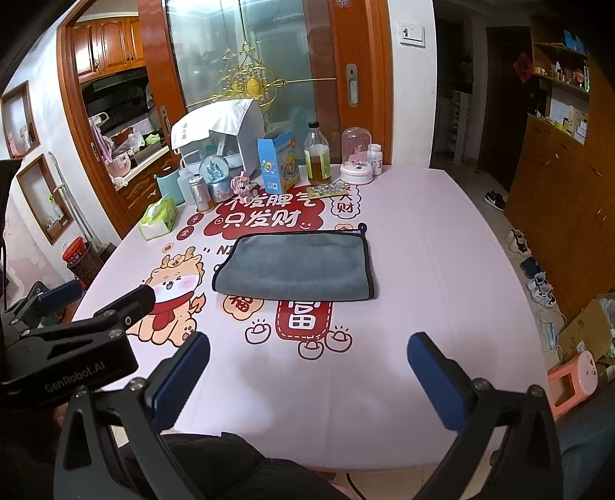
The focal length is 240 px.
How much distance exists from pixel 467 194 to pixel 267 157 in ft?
7.337

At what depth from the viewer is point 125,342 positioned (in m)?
0.080

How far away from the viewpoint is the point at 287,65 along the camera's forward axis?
24.00 inches

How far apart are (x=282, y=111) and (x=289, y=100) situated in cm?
5.4

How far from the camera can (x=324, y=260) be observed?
18.03 inches

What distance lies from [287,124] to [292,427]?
916 millimetres

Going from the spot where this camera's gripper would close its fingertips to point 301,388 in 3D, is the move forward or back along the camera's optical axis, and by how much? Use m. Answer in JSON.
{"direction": "forward", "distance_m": 0.174}

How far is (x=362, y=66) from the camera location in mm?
557

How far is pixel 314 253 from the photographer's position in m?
0.479

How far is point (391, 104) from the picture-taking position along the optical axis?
632 mm

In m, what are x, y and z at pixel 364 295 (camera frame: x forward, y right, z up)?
(0.383, 0.093, -0.051)

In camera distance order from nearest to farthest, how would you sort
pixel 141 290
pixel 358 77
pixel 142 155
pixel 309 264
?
pixel 141 290 → pixel 309 264 → pixel 358 77 → pixel 142 155

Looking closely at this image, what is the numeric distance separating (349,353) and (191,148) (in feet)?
2.564

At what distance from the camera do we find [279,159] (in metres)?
0.611

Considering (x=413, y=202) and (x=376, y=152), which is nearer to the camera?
(x=413, y=202)

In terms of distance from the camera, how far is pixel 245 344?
36.1cm

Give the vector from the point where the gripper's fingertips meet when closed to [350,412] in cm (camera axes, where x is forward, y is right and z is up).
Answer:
(14.2, 5.6, -16.5)

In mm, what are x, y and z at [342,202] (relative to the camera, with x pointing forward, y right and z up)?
(626, 93, 171)

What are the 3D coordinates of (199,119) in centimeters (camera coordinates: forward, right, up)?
(60.7, -35.9, 47.9)

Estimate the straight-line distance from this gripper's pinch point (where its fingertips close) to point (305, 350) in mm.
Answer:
237

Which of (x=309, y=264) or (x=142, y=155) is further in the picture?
(x=142, y=155)

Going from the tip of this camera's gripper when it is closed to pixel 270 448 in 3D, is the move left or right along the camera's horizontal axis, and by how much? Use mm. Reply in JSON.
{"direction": "left", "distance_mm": 53}

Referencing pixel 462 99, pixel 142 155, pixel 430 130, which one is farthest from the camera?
pixel 462 99

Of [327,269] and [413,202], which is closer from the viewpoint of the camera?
[327,269]

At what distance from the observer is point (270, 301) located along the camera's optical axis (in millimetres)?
418

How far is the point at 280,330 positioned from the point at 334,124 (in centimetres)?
74.5

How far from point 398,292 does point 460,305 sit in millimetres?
125
